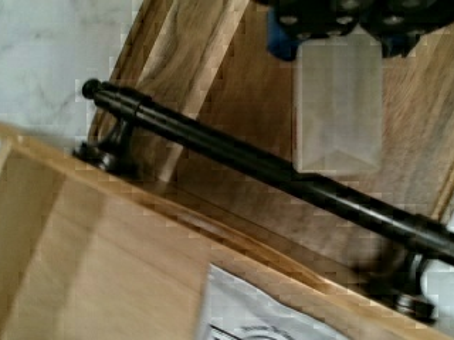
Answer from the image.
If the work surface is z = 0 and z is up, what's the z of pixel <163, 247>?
25 mm
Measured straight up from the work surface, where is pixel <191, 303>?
26 mm
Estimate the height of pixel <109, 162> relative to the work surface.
98 mm
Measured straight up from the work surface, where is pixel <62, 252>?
26 mm
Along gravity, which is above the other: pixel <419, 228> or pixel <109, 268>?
pixel <419, 228>
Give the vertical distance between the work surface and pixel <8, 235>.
69 mm
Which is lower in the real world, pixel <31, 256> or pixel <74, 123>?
pixel <74, 123>
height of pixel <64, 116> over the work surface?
0 mm
